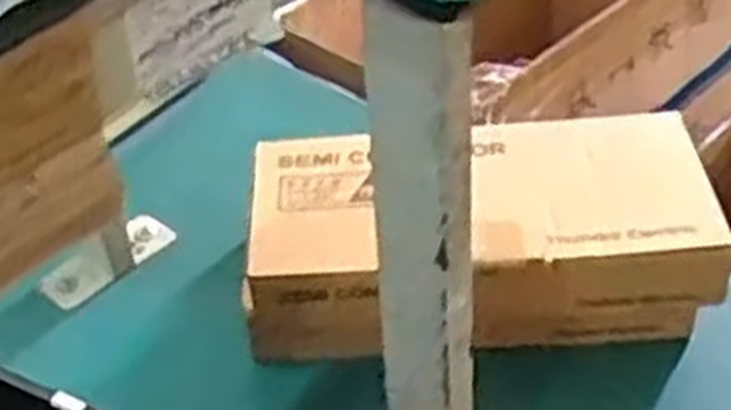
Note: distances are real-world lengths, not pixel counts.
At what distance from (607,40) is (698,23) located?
0.171 m

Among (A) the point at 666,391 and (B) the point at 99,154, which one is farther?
(A) the point at 666,391

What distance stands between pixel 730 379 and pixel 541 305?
144mm

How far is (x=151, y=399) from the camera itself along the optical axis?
2.817ft

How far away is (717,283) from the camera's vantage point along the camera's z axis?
81.9 cm

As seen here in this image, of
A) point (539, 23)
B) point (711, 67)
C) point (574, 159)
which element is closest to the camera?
point (574, 159)

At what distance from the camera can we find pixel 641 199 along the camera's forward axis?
0.844 m

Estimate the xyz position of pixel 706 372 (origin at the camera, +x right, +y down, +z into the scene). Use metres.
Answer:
(0.242, 0.119, 0.855)

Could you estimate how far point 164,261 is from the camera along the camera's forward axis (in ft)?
3.342

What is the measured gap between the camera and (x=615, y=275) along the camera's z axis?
821 millimetres

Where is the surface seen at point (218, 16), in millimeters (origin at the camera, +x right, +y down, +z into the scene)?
(-64, -82, 505)

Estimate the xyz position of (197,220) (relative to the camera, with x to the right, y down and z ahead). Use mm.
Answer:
(-148, 13, 1031)

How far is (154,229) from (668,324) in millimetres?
435

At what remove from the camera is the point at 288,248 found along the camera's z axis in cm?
82.8

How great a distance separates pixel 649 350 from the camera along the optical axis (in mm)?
875

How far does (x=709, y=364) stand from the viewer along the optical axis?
86.2cm

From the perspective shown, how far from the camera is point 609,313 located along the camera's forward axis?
848 mm

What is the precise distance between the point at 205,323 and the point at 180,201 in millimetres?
159

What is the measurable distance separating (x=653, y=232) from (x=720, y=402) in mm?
129

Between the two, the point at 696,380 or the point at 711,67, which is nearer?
the point at 696,380

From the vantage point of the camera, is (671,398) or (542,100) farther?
(542,100)

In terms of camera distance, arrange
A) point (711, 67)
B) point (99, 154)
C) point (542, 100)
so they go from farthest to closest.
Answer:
point (711, 67)
point (542, 100)
point (99, 154)

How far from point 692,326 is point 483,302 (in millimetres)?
164
